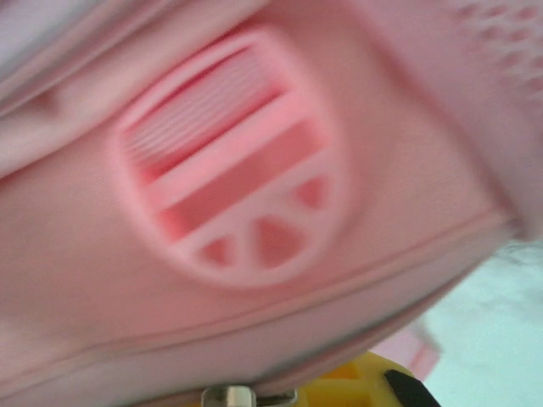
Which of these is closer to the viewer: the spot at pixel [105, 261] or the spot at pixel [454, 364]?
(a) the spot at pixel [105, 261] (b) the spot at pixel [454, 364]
a
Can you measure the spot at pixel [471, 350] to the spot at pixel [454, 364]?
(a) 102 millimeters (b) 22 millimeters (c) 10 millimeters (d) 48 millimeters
c
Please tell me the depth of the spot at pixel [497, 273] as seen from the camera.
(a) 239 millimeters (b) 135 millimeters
b
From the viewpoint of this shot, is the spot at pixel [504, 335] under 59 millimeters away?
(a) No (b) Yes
a
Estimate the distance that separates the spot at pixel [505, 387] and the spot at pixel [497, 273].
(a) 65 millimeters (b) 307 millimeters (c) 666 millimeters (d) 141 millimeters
a
